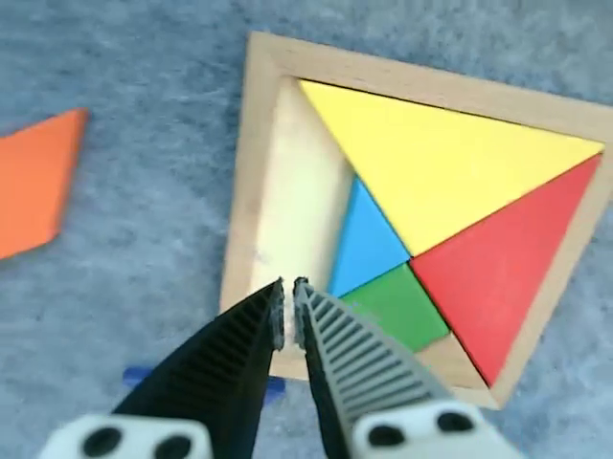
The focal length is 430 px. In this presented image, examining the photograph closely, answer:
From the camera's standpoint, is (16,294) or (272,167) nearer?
(272,167)

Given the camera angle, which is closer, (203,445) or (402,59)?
(203,445)

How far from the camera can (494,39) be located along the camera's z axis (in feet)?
0.45

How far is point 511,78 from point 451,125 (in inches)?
1.08

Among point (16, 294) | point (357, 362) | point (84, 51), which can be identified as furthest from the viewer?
point (16, 294)

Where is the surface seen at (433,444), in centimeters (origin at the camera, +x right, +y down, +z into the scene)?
(2.0, 3.5, 7.1)

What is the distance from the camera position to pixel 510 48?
139 millimetres

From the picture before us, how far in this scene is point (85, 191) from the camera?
150 millimetres

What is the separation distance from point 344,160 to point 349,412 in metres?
0.09

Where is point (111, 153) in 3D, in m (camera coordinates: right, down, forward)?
(-0.066, -0.025, 0.146)

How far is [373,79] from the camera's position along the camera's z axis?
13.3cm

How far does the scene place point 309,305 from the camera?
112mm

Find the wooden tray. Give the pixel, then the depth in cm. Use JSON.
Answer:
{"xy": [250, 173], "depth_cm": 14.6}

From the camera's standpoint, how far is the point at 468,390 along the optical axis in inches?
6.95

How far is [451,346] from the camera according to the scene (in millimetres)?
168

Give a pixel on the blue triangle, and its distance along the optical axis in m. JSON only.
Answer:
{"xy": [373, 245], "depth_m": 0.151}

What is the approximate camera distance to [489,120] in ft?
0.45

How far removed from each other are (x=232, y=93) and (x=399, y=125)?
0.179 ft

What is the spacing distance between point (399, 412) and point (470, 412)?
0.01 metres
